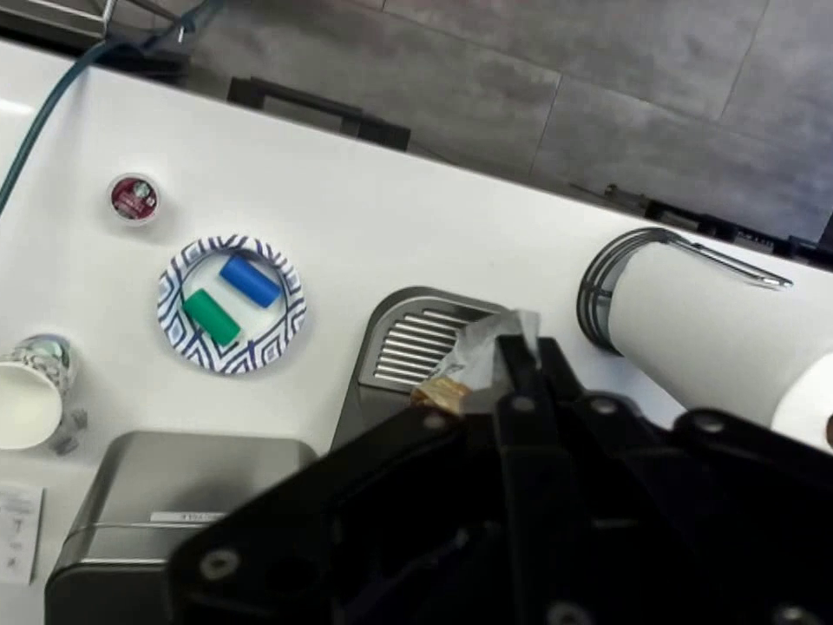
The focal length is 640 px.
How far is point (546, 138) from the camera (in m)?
1.622
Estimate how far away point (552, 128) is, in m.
1.615
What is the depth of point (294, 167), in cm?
66.6
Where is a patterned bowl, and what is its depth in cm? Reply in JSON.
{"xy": [262, 341], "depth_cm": 70.4}
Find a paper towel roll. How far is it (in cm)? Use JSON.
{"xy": [744, 348], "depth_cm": 53.0}
